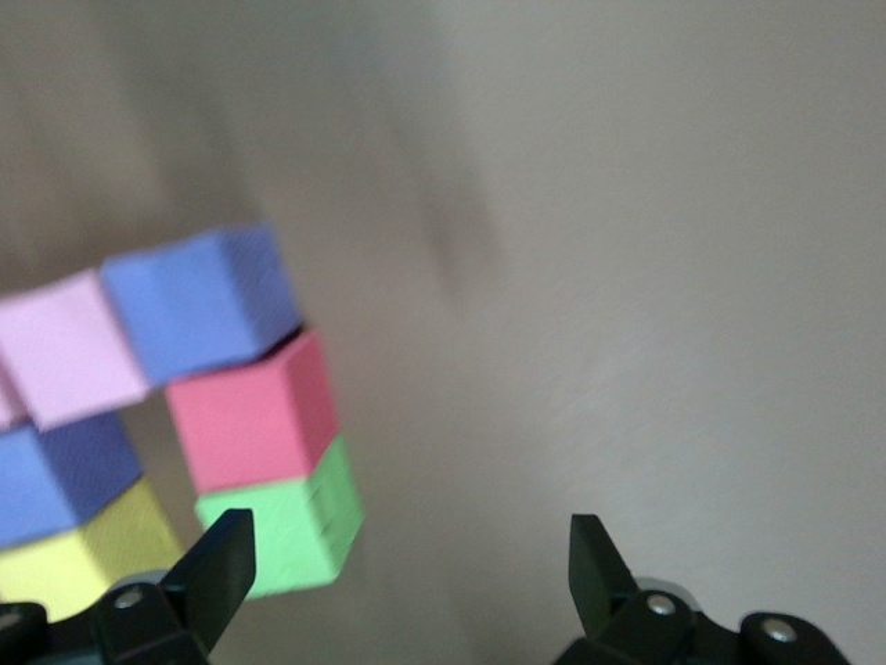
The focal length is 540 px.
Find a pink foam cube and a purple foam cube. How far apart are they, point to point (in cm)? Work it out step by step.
Pink foam cube: at (256, 423), depth: about 25.7 cm
Purple foam cube: at (65, 471), depth: about 27.9 cm
Offset in the image plane: about 11.3 cm
Depth offset = 27.9 - 25.7 = 2.2 cm
Total distance = sqrt(offset in the image plane^2 + depth offset^2) = sqrt(11.3^2 + 2.2^2) = 11.5 cm
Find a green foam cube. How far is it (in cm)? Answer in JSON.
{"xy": [309, 518], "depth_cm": 26.7}
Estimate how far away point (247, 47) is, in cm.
26.9
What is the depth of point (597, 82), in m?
0.264
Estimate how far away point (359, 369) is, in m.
0.309
